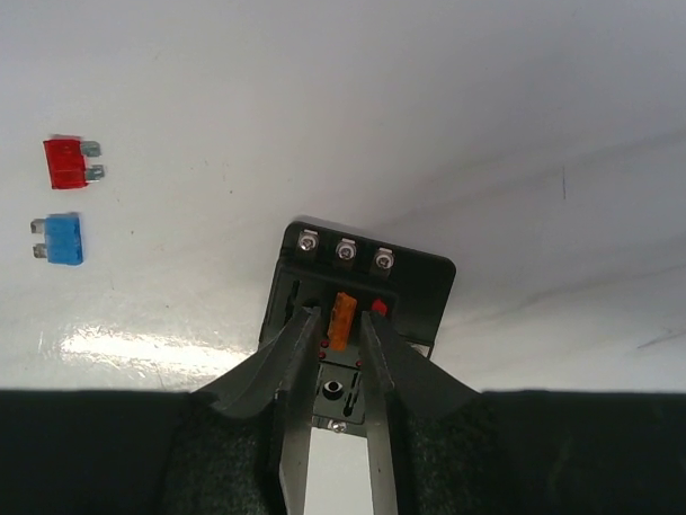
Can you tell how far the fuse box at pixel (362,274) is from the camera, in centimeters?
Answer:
17.6 cm
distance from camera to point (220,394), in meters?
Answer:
0.076 m
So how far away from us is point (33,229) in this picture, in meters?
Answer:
0.177 m
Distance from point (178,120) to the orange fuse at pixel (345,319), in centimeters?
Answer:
10.0 cm
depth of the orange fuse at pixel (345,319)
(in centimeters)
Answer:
17.1 cm
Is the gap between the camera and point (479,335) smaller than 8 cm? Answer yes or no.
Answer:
no
